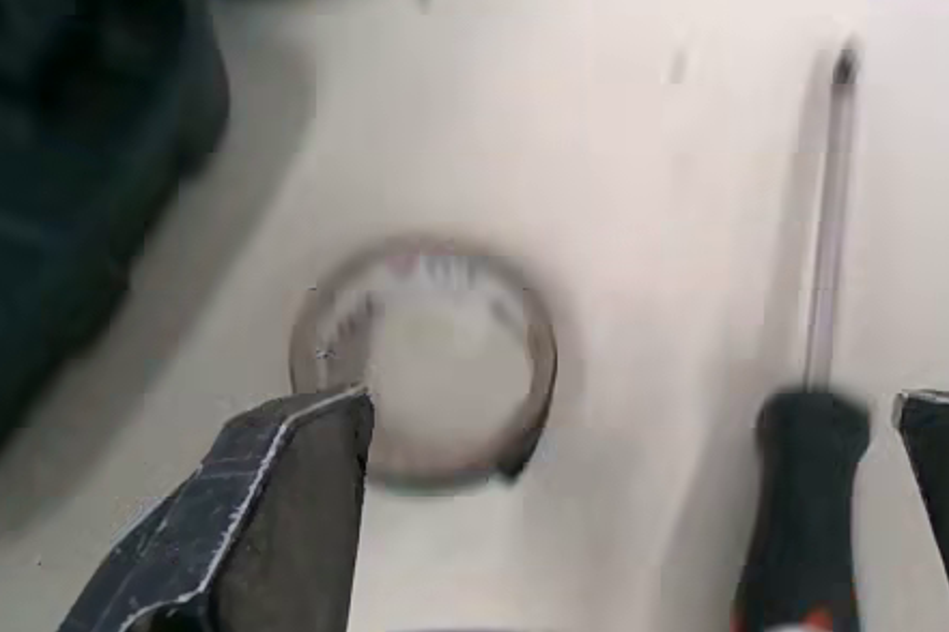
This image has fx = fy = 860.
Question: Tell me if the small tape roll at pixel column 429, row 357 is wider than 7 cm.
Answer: nope

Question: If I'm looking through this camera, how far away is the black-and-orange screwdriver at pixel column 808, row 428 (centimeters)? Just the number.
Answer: 15.7

